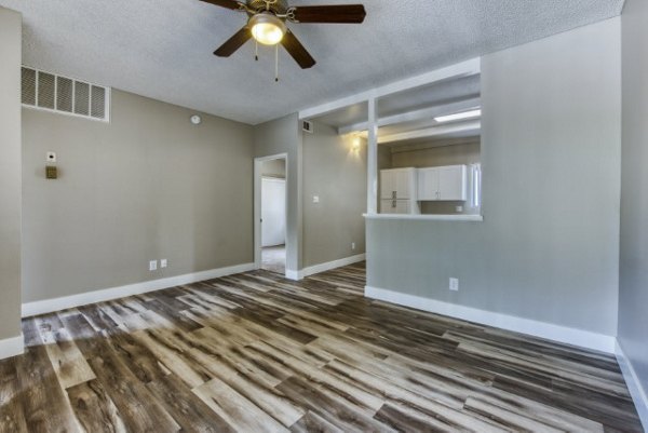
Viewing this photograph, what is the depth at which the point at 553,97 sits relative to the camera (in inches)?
99.2

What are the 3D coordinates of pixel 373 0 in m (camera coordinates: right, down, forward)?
(0.35, -1.56, 2.08)

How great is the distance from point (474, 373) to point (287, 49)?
106 inches

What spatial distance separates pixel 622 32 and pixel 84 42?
4438mm

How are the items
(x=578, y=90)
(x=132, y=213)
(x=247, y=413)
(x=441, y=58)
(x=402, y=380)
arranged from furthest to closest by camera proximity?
(x=132, y=213)
(x=441, y=58)
(x=578, y=90)
(x=402, y=380)
(x=247, y=413)

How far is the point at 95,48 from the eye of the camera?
2.68 m

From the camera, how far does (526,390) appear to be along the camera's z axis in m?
1.85

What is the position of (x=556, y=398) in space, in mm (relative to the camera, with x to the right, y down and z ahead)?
(1422, 1115, 1769)

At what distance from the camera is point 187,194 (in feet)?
14.2

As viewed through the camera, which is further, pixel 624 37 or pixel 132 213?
pixel 132 213

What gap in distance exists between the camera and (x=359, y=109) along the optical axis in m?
4.40

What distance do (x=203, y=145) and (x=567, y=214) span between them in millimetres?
4592

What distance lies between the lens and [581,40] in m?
2.40

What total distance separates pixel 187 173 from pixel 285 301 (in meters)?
2.44

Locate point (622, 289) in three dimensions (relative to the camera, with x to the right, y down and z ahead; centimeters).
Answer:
(219, 54, 212)

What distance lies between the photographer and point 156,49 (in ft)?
8.85

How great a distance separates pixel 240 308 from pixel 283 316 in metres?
0.60

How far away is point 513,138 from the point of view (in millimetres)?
2707

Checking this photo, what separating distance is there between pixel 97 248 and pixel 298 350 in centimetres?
288

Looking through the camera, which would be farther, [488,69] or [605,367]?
[488,69]

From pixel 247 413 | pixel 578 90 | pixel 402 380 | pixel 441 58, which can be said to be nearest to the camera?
pixel 247 413

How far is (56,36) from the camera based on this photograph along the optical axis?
2512 mm
